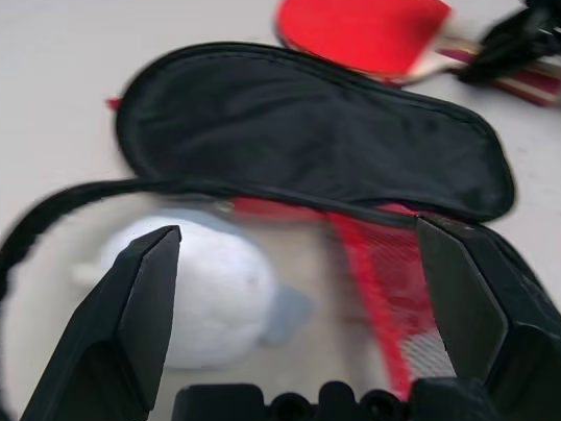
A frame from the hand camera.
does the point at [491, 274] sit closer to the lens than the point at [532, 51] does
Yes.
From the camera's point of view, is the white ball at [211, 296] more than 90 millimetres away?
Yes.
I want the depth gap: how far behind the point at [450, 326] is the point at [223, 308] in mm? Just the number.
79
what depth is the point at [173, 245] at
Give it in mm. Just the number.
120
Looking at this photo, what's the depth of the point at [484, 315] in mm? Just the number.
83
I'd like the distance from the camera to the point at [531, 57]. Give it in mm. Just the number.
330
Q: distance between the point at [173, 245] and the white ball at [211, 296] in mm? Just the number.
61
